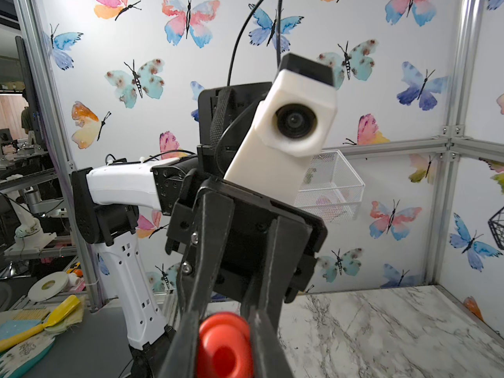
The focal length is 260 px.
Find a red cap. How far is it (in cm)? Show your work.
Pixel: (224, 352)
Edges: (198, 356), (251, 356)
Apparent size = 251 - 198 = 53 px
Real size: about 1.5 cm
Distance from the camera = focal length * real size / apparent size = 260 * 1.5 / 53 = 7.4 cm
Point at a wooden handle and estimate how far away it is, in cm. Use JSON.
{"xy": [9, 342], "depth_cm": 65.8}
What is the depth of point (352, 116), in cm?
70.9
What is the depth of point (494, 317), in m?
0.63
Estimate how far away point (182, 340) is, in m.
0.08
